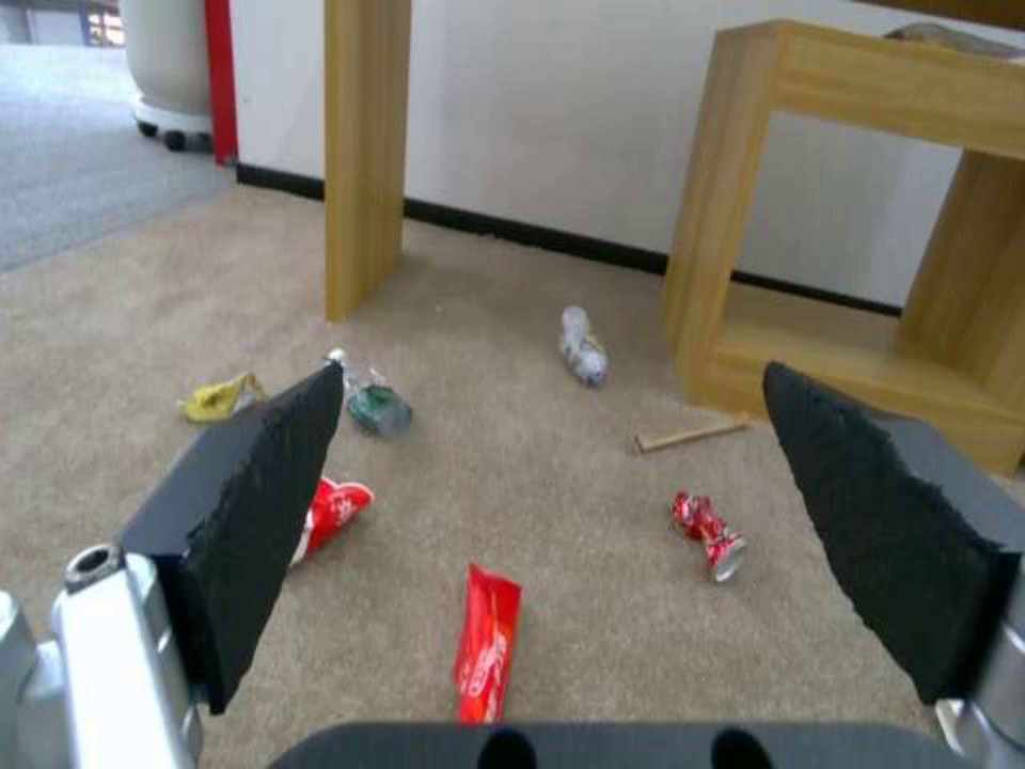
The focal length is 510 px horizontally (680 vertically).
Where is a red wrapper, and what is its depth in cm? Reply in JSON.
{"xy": [492, 596], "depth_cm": 51.5}
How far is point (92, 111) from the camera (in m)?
1.934
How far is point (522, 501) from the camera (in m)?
0.655
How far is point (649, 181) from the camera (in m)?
1.414
